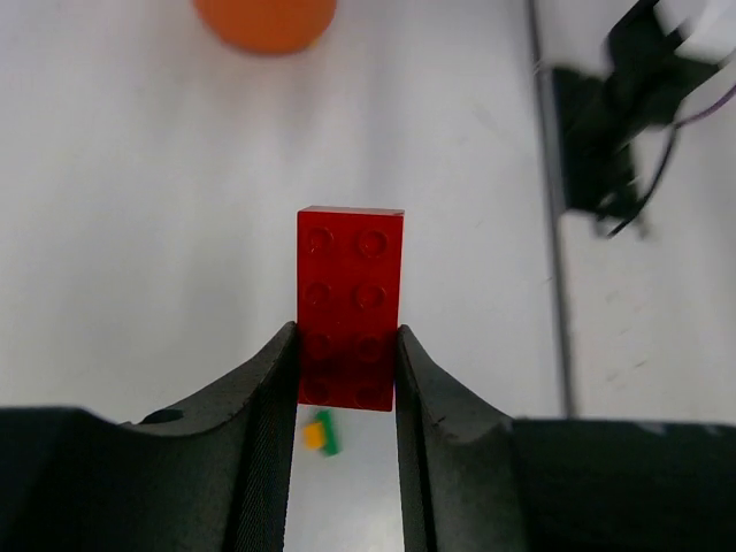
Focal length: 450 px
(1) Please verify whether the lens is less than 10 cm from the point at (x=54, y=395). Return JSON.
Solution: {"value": false}
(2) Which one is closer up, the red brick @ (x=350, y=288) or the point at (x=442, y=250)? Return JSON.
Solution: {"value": "red brick @ (x=350, y=288)"}
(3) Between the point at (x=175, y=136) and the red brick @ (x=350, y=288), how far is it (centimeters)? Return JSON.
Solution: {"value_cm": 33.2}
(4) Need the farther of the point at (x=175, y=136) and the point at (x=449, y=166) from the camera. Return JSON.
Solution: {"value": "point at (x=449, y=166)"}
